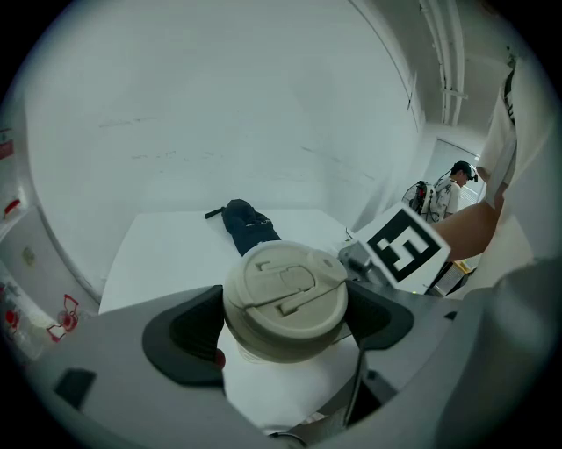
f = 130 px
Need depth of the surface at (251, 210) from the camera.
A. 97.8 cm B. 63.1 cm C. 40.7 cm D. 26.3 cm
C.
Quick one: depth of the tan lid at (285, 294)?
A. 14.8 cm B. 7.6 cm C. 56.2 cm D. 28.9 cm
B.
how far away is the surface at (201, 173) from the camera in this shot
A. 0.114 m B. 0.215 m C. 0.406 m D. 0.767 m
C.
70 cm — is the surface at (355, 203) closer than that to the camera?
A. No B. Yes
A.
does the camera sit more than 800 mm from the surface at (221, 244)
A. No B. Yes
A.
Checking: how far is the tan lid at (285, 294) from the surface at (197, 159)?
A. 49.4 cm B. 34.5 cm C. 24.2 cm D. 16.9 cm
A.
